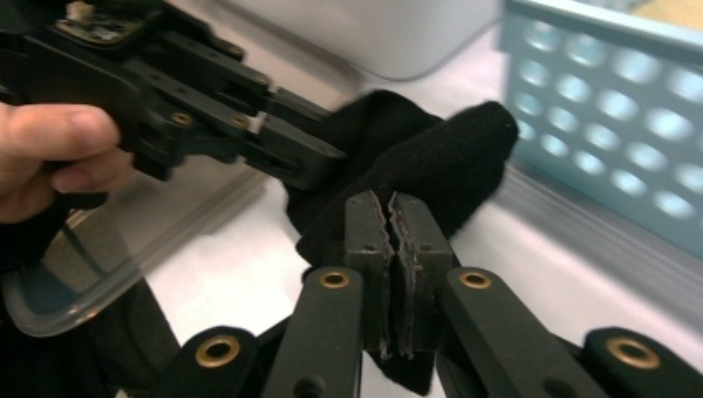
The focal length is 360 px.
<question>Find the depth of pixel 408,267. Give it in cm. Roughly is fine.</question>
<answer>7</answer>
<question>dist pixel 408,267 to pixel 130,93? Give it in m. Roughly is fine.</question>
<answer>0.11</answer>
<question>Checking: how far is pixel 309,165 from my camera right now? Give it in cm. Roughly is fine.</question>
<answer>15</answer>
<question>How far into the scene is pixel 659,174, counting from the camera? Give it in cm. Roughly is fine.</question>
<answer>12</answer>
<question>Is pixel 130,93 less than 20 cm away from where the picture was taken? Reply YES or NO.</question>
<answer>YES</answer>
